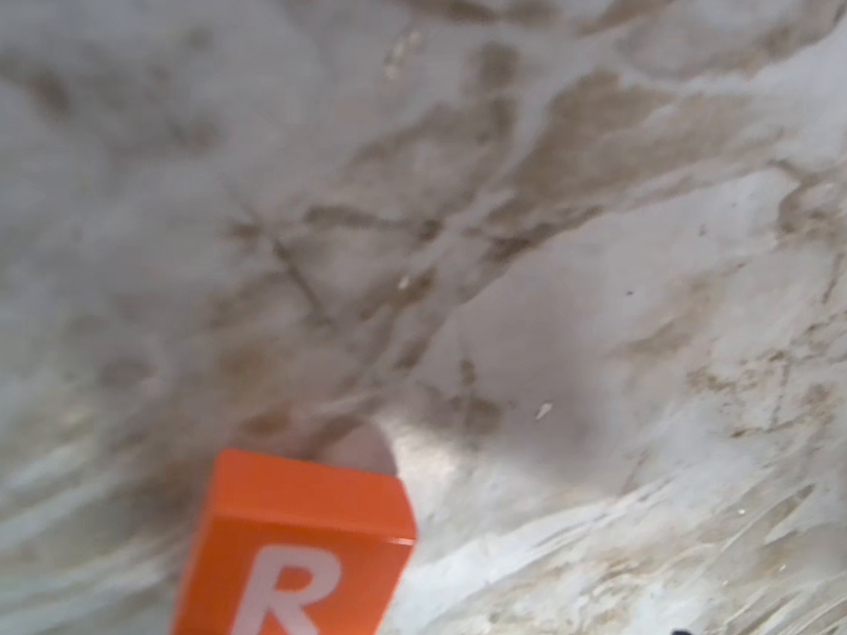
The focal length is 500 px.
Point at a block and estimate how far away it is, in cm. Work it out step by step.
Position in the image: (303, 539)
Opposite edges: (189, 557), (392, 594)
Size in pixels = sqrt((392 - 189)^2 + (594 - 557)^2) = 206 px
Physical size ≈ 2.9 cm
Depth = focal length * physical size / size in pixels = 500 * 2.9 / 206 = 7.0 cm
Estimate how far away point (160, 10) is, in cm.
5.3
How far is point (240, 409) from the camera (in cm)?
7.5
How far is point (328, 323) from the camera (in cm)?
7.4
